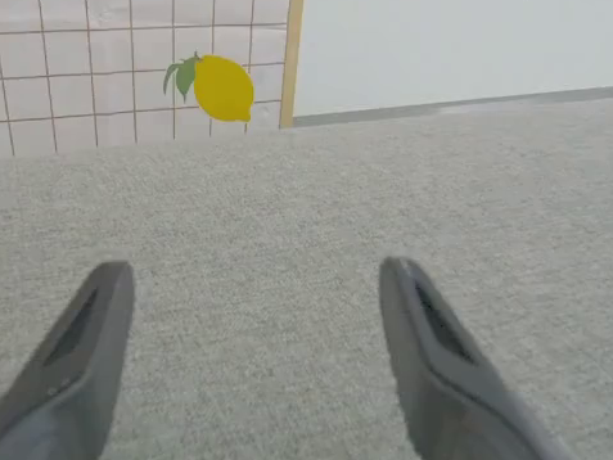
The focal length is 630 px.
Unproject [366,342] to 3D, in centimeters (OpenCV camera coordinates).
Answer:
(1.5, 2.8, 15.8)

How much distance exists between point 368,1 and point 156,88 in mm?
411

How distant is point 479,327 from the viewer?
16.9cm

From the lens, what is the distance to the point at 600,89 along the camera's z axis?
1.309 meters

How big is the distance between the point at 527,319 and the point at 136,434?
0.352ft

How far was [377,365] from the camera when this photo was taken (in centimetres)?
15.1

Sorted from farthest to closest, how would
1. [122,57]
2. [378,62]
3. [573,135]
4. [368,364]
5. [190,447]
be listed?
[378,62], [122,57], [573,135], [368,364], [190,447]

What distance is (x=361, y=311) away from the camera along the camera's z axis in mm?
170

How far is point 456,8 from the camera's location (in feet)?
3.483

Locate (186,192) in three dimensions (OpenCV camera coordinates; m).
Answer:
(-0.045, -0.014, 0.230)

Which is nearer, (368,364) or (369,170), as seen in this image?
(368,364)

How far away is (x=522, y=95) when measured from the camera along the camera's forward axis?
3.994 feet

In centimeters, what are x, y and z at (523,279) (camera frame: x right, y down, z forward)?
(6.3, 1.4, 19.2)

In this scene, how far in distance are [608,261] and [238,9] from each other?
2.015 ft

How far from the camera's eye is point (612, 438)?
0.461 ft

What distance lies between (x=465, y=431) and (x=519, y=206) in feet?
0.553

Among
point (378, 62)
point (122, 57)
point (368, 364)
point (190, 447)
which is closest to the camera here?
point (190, 447)

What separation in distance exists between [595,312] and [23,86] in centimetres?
65.1

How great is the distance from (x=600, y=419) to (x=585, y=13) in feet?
3.966

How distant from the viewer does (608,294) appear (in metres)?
0.190

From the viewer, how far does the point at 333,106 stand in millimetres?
1056

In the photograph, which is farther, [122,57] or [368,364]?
[122,57]
